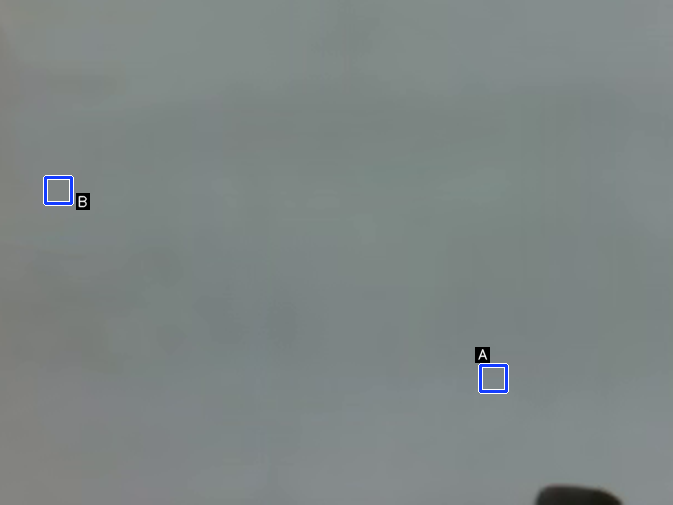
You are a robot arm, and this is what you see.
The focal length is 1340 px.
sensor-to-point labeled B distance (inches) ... 21.9
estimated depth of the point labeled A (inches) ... 20.3
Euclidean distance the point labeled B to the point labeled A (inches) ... 7.6
